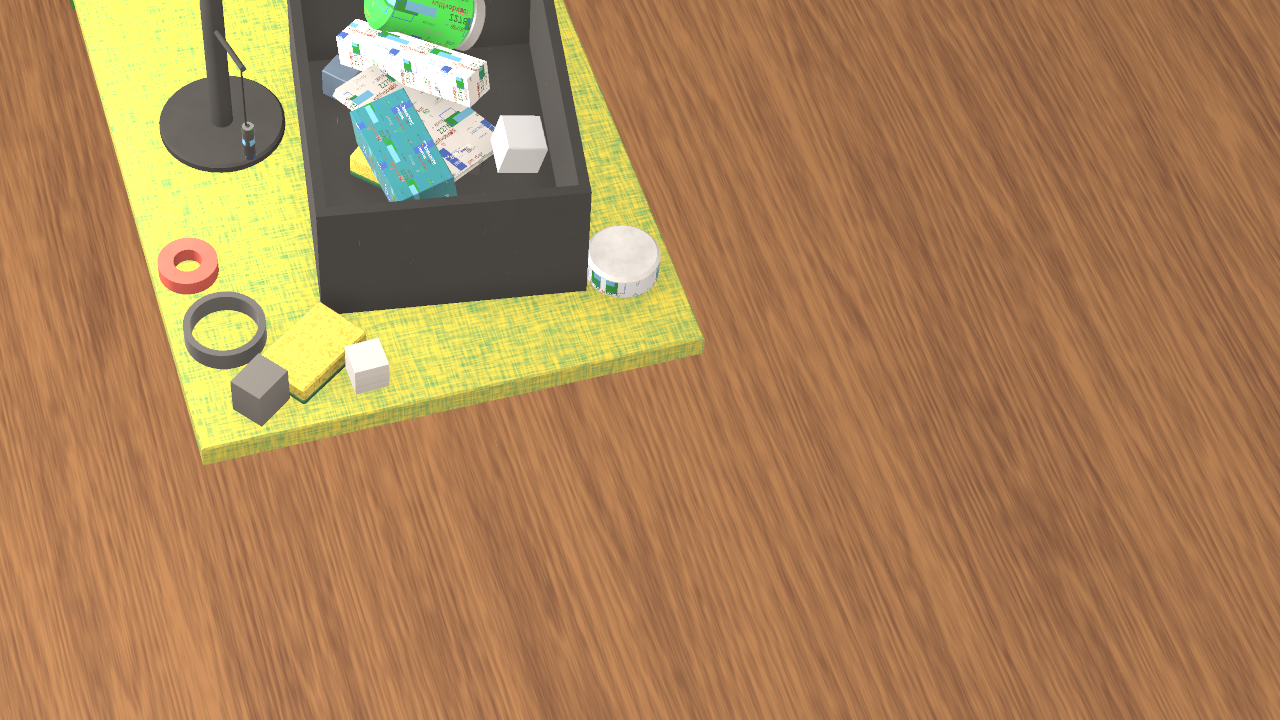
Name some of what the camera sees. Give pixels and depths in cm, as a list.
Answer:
- sponge [314,350]: 323.9 cm

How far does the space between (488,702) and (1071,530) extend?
903 mm

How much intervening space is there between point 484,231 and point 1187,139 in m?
1.921

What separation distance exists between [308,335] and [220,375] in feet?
0.348

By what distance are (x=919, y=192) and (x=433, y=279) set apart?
5.235 feet

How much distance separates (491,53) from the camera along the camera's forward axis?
3.557 m

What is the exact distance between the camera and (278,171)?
343.0 cm

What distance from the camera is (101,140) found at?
4.701 metres

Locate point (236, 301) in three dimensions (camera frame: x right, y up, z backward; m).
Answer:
(-0.450, 0.065, -3.286)

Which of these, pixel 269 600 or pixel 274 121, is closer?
pixel 274 121

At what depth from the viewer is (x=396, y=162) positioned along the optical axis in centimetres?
323.3

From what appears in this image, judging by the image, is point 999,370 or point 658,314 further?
point 999,370

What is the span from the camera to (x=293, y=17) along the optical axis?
10.982 feet

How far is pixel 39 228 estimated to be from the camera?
4583 millimetres

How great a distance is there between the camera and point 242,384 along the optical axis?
10.417 feet

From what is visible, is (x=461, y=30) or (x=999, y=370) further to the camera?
(x=999, y=370)

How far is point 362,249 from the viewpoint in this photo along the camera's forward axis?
3223mm

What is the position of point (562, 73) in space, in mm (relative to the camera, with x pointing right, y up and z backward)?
(-87, 322, -3314)
